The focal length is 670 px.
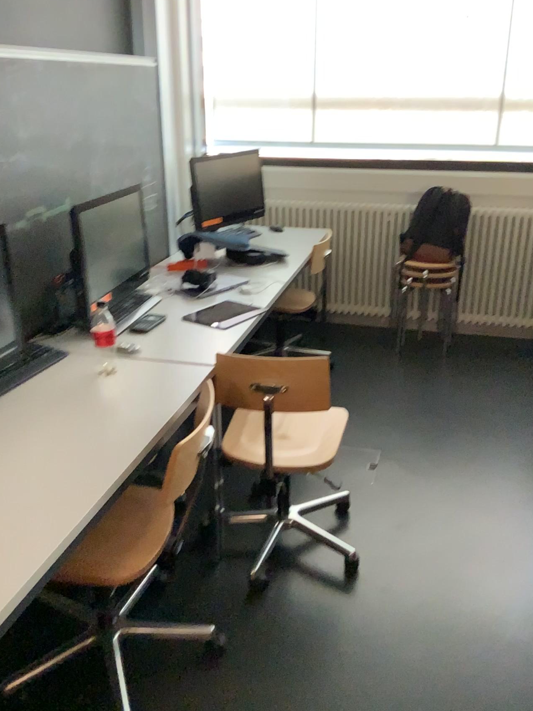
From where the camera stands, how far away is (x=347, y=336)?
441cm

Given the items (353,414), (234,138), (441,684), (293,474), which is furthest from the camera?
(234,138)

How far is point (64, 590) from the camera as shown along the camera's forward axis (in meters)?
2.12

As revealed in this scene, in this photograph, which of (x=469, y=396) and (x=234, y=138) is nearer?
(x=469, y=396)

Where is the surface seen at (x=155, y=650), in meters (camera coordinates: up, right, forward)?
(-0.85, -0.32, 1.95)

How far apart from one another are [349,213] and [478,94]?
1069mm

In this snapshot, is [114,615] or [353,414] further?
[353,414]

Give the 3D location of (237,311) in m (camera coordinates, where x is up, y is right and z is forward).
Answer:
(0.17, -0.11, 2.58)

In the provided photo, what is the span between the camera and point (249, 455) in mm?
2245

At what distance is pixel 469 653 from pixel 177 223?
8.00 feet

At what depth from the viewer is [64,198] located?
2445 mm

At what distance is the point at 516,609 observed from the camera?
211cm

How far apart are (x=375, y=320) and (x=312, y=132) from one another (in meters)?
1.33

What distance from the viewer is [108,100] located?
2.70 m

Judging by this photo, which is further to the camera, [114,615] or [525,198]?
[525,198]

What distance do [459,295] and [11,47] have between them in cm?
310

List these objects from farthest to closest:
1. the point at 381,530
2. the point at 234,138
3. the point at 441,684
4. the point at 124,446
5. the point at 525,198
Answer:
the point at 234,138 > the point at 525,198 > the point at 381,530 > the point at 441,684 > the point at 124,446

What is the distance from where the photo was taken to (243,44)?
4360mm

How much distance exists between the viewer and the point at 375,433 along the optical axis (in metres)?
3.17

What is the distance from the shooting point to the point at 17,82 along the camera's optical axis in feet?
6.99

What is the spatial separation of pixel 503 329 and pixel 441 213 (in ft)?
3.07

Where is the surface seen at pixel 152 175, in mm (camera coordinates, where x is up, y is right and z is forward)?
(848, -539, 3137)

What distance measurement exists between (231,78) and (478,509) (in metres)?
3.21
